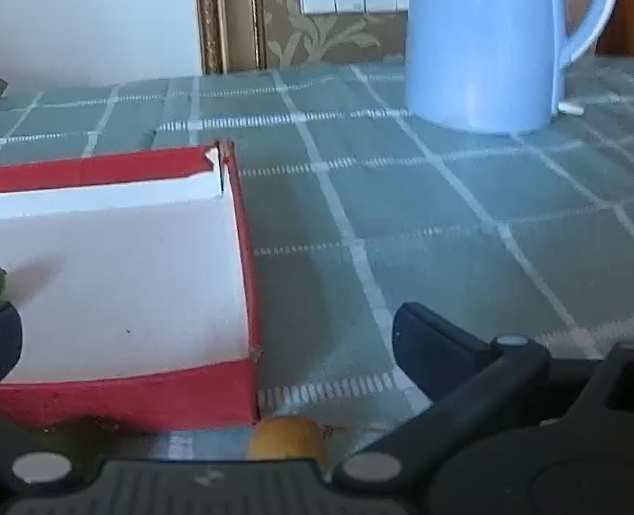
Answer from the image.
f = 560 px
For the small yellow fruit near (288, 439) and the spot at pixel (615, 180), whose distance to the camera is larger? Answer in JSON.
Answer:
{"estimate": "spot at pixel (615, 180)"}
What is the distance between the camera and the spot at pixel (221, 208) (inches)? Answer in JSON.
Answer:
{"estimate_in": 13.1}
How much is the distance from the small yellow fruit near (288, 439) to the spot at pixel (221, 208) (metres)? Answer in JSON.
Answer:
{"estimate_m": 0.187}
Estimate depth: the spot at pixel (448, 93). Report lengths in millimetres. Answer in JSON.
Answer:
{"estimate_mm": 465}
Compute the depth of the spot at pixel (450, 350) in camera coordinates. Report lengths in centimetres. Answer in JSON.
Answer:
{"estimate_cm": 11.1}
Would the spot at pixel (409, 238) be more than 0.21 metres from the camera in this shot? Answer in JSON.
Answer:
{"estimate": true}
